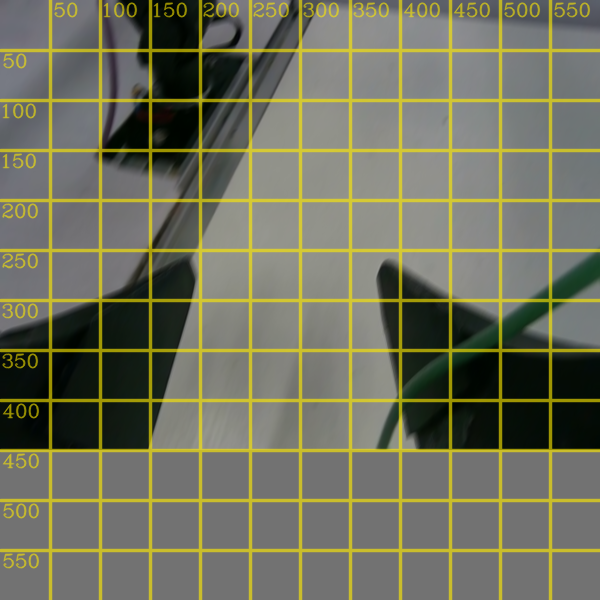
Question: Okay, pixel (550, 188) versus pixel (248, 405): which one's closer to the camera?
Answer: Pixel (248, 405).

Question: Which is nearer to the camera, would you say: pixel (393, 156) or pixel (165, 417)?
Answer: Pixel (165, 417).

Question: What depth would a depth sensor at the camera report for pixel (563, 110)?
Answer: Approximately 424 millimeters.

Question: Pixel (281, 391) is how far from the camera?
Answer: Approximately 261 millimeters.

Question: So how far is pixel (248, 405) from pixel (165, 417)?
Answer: Approximately 57 millimeters.

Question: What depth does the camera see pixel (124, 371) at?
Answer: Approximately 90 millimeters.

